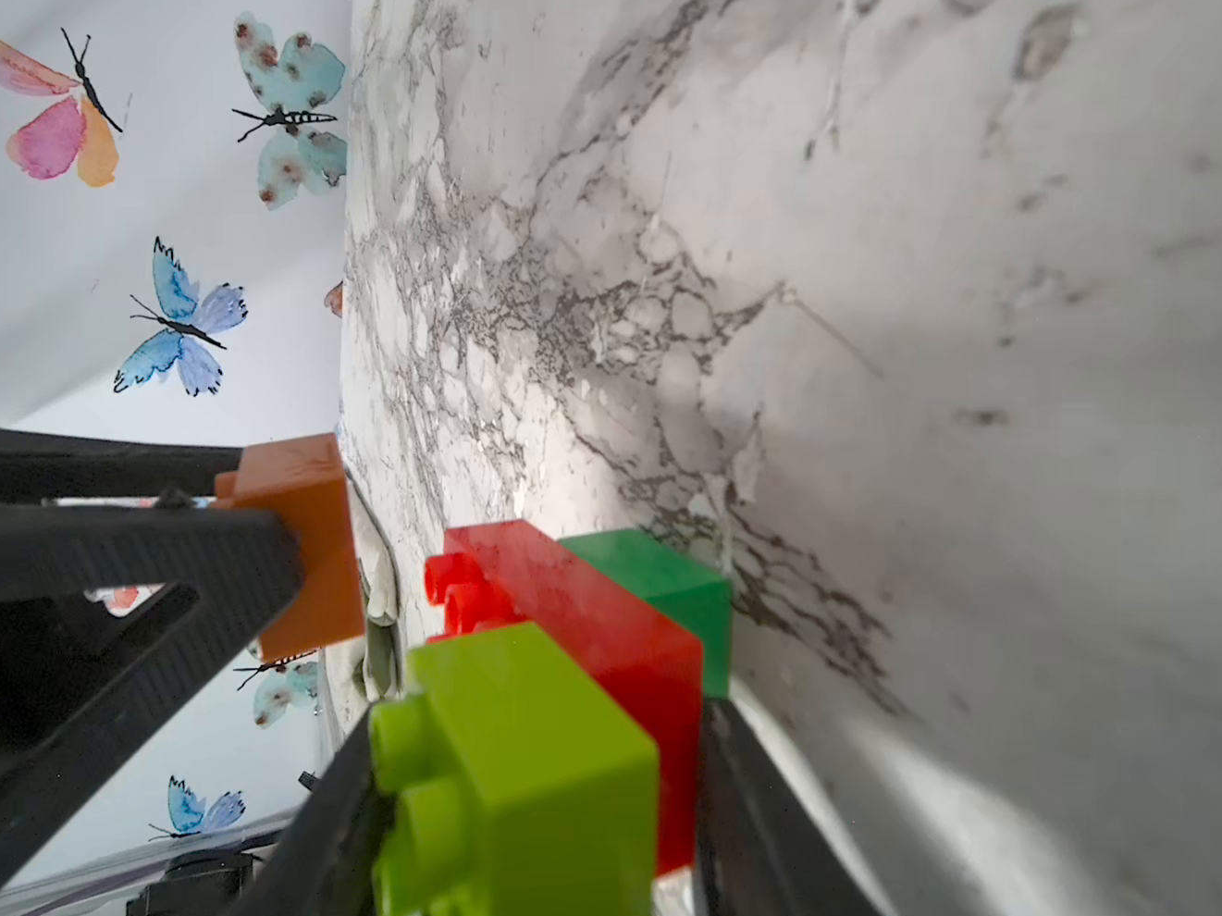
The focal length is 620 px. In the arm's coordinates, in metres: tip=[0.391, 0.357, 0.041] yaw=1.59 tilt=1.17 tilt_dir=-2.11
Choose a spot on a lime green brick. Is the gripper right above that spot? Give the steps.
Lime green brick: pixel (520, 769)
Going straight down, the gripper lands at: (702, 700)
Offset right in the image ≈ 0.029 m, after correcting for the viewing angle (in raw pixels, the point is left of the landing spot)
Offset up in the image ≈ 0.013 m, after correcting for the viewing angle (in raw pixels, the point is below the landing spot)
Image right, in the arm's axes = (cos(yaw), sin(yaw)) = (cos(1.59), sin(1.59)) = (-0.019, 1.000)
Image up, in the arm's axes = (-sin(yaw), cos(yaw)) = (-1.000, -0.019)
Move = offset right * image right + offset up * image up = 0.029 * (-0.019, 1.000) + 0.013 * (-1.000, -0.019) = (-0.014, 0.029) m
New position = tip + move = (0.391, 0.357) + (-0.014, 0.029) = (0.377, 0.386) m
Length of the move = sqrt((-0.014)^2 + 0.029^2) = 0.032 m
Lined up (within 0.02 m)? 0.032 >= 0.02, so no
